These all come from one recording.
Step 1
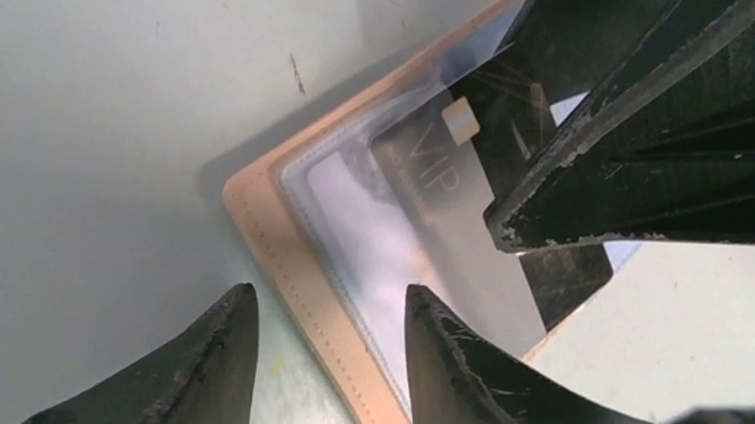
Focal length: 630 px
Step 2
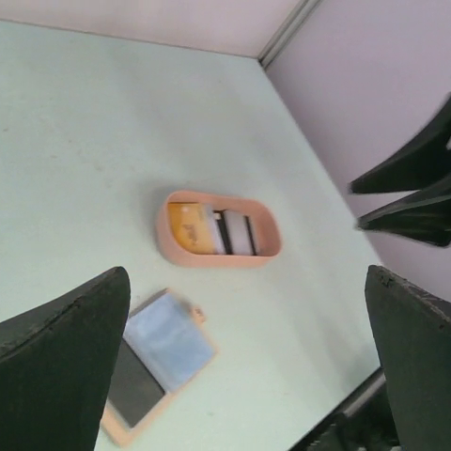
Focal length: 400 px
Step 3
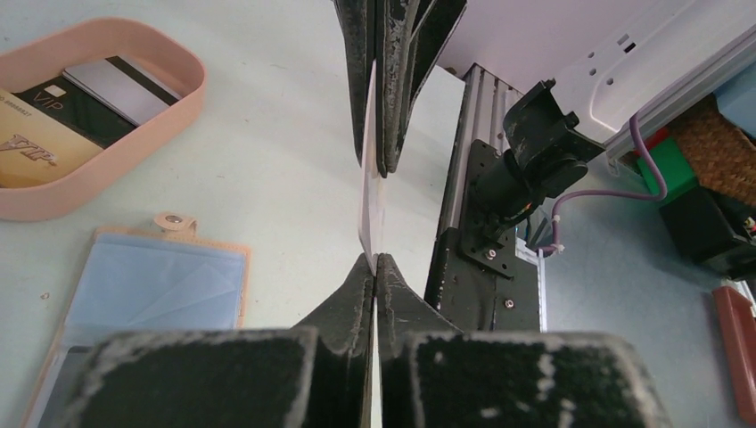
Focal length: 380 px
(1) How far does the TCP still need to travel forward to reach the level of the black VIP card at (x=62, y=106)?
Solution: 163 mm.
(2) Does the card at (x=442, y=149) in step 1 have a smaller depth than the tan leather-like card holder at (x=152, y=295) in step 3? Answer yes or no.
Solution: Yes.
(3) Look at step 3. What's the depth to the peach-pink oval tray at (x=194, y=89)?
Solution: 337 mm.
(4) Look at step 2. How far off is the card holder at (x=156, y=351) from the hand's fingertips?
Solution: 350 mm.
